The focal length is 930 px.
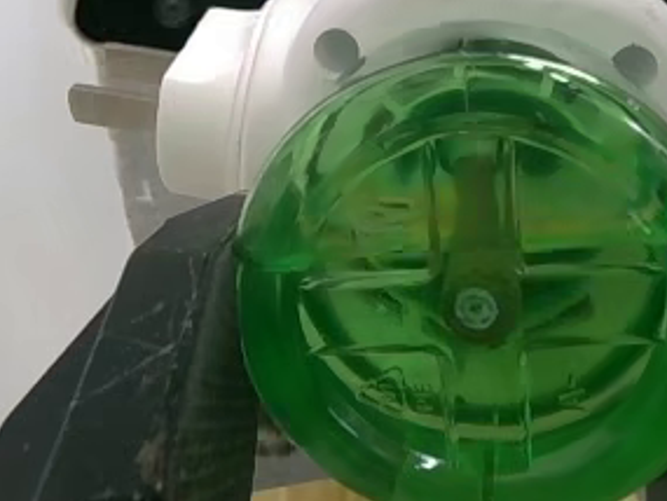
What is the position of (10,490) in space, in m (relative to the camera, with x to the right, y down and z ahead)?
(-0.021, 0.016, 0.065)

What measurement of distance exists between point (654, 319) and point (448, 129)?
0.080ft

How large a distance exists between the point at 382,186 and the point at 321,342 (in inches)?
0.60

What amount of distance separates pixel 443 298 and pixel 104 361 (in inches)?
1.15

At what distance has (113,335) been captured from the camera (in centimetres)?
7.4

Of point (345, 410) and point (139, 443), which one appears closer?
point (139, 443)

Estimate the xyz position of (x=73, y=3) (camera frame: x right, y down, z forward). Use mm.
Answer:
(-56, -54, 200)

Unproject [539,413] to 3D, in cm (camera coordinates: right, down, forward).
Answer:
(1.8, 1.4, 8.5)

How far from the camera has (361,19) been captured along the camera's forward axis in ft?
0.341

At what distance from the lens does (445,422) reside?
0.086 metres

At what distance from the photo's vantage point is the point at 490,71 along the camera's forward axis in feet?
0.258

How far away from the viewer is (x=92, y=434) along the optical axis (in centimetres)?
6.6

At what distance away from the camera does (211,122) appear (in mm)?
128

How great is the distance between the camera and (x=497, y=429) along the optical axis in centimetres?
8.6

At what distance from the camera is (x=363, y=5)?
10.4cm

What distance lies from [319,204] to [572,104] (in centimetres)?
2.3

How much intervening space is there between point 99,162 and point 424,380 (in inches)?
22.73

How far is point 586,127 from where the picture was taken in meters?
0.078

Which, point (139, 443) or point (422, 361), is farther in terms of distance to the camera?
point (422, 361)

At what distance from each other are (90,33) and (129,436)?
157 mm
